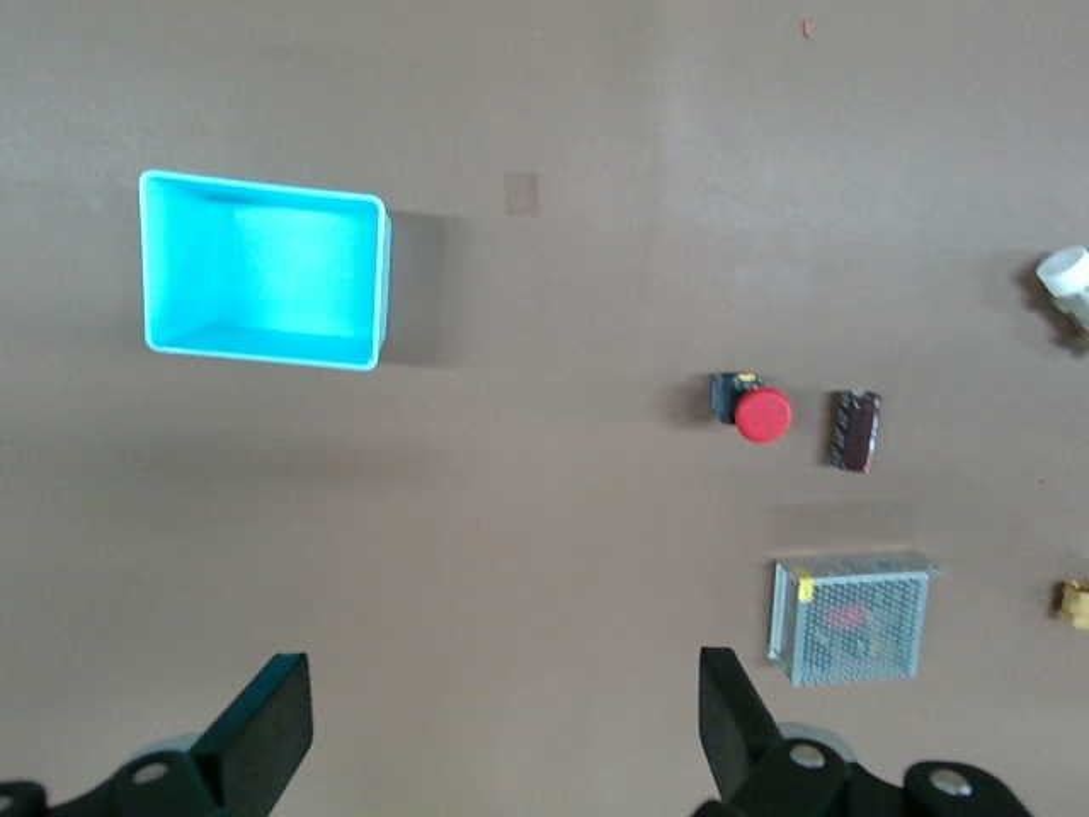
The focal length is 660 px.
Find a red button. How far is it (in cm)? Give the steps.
Location: (761, 416)
Endpoints: (735, 416), (790, 416)
Size in pixels = 790 − 735 = 55 px
Physical size ≈ 3.8 cm
Distance = focal length × physical size / size in pixels = 660 × 3.8 / 55 = 45.6 cm
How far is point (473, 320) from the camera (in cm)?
48.8
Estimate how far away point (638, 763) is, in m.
0.59
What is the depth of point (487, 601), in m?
0.54
